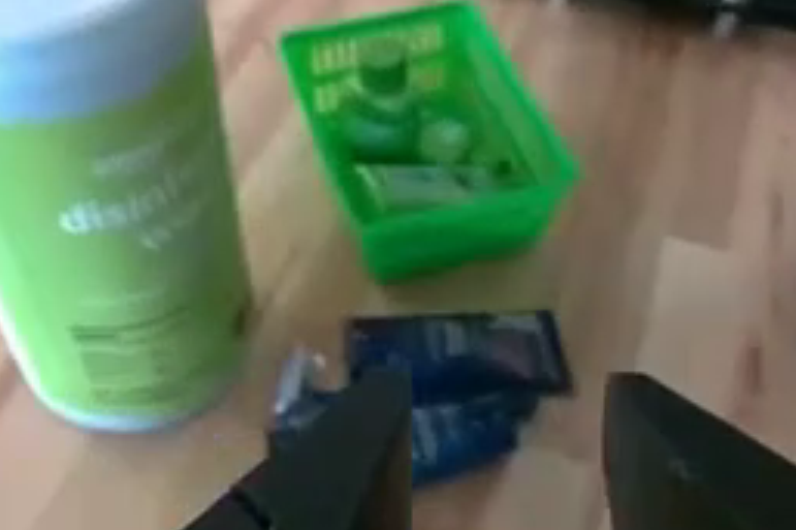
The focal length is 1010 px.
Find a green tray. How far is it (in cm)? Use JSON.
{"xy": [490, 227], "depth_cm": 48.1}
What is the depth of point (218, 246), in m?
0.392
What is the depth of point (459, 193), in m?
0.482
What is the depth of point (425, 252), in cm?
48.3
